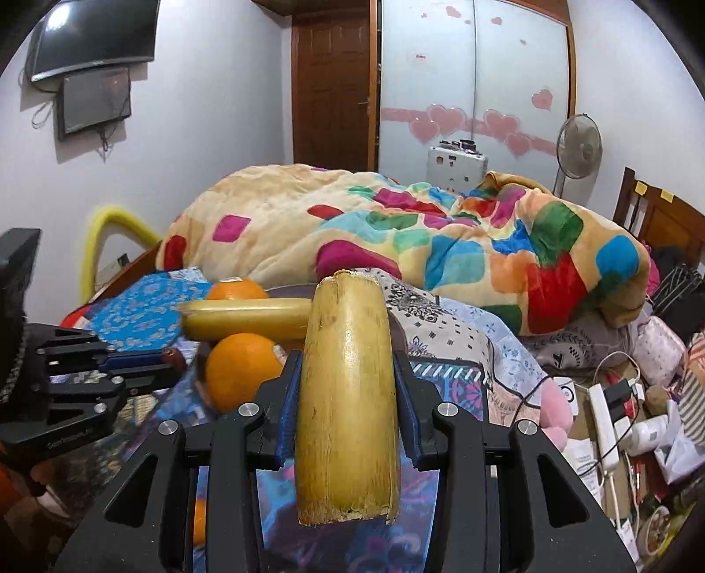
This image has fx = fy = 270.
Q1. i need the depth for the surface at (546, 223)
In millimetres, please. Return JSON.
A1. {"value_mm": 484}

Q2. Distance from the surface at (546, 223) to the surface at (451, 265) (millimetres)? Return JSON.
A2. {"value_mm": 279}

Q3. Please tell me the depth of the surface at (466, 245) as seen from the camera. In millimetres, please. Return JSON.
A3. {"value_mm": 523}

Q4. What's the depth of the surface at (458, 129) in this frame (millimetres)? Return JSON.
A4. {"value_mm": 1556}

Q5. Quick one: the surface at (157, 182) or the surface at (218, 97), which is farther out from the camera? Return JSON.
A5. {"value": "surface at (218, 97)"}

